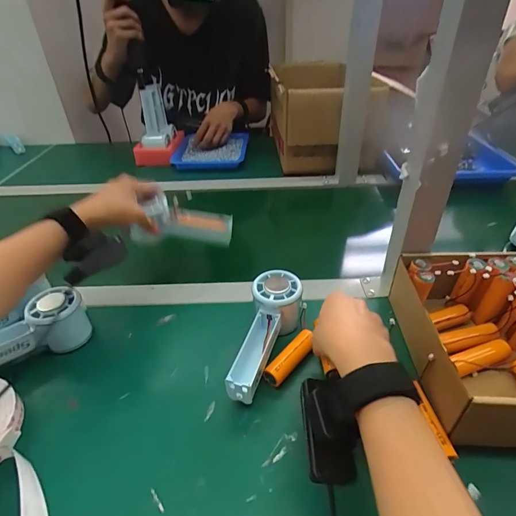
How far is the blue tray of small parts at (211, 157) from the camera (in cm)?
89.8
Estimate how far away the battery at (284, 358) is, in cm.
38.2
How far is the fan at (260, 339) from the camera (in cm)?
38.4
